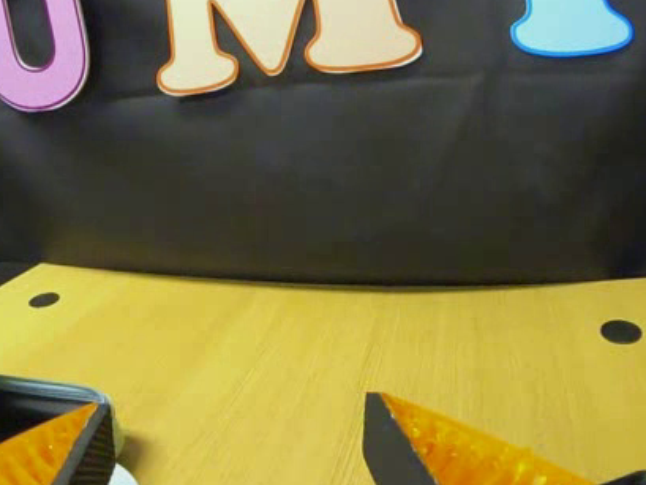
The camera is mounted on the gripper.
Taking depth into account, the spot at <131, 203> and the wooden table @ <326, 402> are 18.6 inches apart.
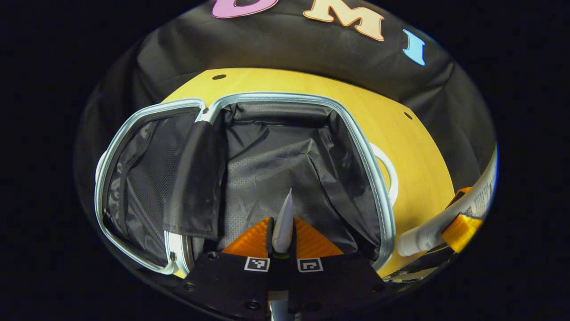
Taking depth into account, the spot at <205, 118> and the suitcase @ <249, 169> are 4.3 inches apart.
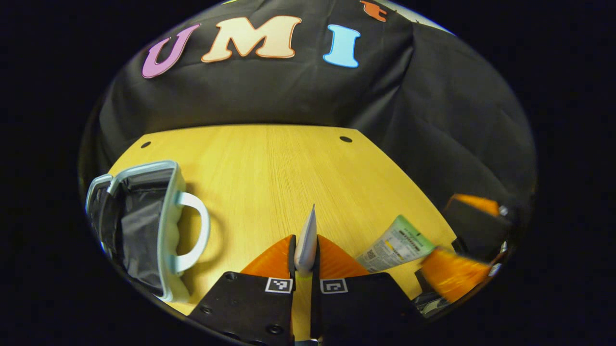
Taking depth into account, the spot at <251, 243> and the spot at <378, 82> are 34.6 inches apart.
